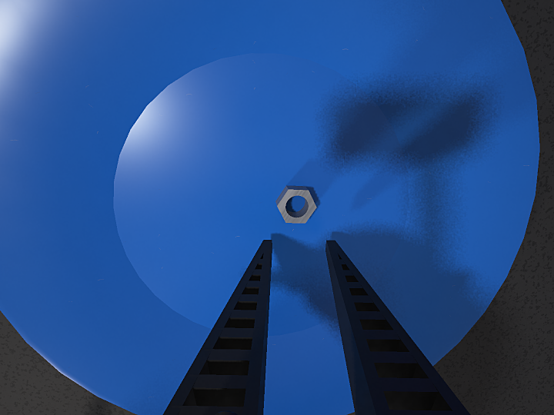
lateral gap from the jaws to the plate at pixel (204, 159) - 0.04 metres to the left
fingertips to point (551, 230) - 0.15 metres
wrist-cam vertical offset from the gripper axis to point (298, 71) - 0.07 metres up
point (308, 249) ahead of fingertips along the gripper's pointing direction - 0.01 metres
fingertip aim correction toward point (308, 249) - 0.01 metres to the right, 0.01 metres down
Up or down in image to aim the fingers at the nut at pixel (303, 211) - up
